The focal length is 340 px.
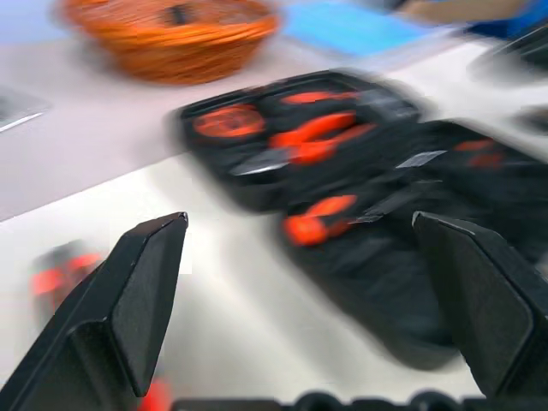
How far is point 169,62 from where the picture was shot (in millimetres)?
369

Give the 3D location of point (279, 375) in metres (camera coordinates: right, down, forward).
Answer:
(0.004, 0.079, 0.158)

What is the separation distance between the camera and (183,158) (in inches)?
11.00

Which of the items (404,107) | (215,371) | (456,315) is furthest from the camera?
(404,107)

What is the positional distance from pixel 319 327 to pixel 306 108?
207 mm

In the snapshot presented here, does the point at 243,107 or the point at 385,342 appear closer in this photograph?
the point at 385,342

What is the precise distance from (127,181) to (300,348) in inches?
6.91

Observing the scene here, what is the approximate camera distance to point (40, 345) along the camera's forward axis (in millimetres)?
55

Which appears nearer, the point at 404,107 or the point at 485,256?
the point at 485,256

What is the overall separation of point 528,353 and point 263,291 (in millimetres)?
141

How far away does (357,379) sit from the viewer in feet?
0.514

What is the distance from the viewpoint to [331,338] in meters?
0.171

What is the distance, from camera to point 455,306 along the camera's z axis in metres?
0.082

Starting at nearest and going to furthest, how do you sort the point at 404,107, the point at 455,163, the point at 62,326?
the point at 62,326, the point at 455,163, the point at 404,107

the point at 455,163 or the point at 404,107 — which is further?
the point at 404,107

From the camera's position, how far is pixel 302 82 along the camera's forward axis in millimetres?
358

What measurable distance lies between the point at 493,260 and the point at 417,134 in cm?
25.0

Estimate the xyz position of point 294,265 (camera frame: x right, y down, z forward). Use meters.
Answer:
(0.014, 0.036, 0.205)

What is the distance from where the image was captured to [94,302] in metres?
0.061

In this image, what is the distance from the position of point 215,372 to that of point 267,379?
0.025 m

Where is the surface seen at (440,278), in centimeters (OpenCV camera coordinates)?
(4.5, 1.9, 8.9)

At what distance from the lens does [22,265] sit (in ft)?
0.624

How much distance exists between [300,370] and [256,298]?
45 millimetres
